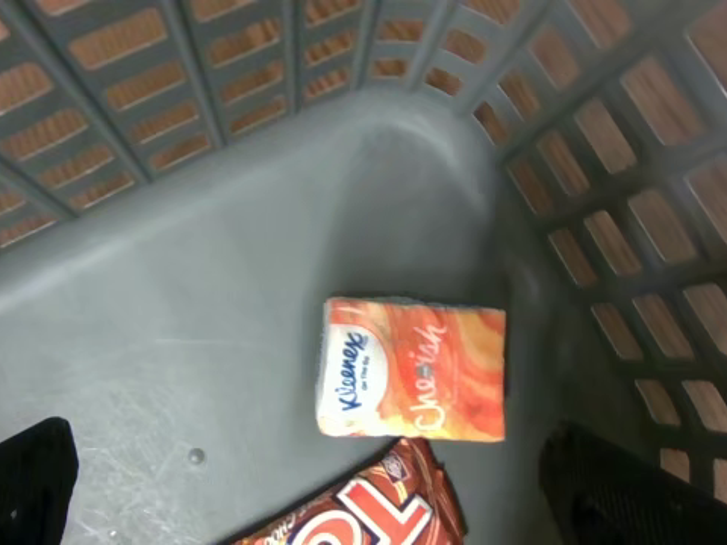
Which side of the gripper, from the camera's view, would a correct description put the orange Kleenex pack on, left or right? -> right
Suppose the orange Kleenex pack was the goal and the gripper had been traveling to the left as the camera sees it. Has it stopped short or overshot? -> overshot
